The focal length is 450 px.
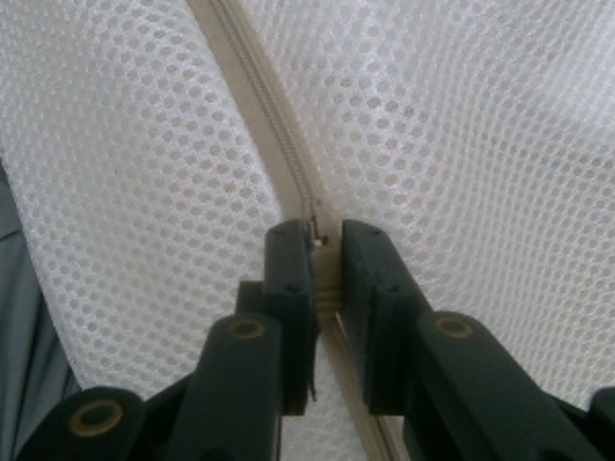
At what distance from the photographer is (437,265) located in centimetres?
13.0

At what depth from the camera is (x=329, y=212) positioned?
0.112m

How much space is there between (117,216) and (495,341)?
0.086 m

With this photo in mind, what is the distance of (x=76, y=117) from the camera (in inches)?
4.35

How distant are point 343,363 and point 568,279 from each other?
0.101 metres

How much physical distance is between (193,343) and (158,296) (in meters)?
0.014

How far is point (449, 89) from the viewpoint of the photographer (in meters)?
0.128

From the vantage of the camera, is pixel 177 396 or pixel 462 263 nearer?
pixel 177 396

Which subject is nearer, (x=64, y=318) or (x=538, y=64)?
(x=64, y=318)

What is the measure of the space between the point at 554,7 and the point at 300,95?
0.086 metres

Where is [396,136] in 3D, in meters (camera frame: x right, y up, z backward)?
(0.023, 0.025, -0.118)

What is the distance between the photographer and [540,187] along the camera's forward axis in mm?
155

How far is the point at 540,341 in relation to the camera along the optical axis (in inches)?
6.22

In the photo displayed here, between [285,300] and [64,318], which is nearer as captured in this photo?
[285,300]

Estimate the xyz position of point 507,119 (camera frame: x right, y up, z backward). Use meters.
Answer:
(0.062, 0.035, -0.143)

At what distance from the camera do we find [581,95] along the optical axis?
0.145 meters

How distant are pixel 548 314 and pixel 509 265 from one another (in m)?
0.028

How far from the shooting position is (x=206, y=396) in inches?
2.19

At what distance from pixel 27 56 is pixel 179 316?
0.082 m

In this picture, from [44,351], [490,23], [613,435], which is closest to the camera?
[613,435]

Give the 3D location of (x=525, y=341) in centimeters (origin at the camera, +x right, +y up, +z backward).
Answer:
(7.3, -3.7, -15.5)

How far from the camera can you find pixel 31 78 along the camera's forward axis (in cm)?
11.5

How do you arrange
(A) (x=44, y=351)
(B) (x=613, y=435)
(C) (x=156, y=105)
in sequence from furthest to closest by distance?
(A) (x=44, y=351) → (C) (x=156, y=105) → (B) (x=613, y=435)
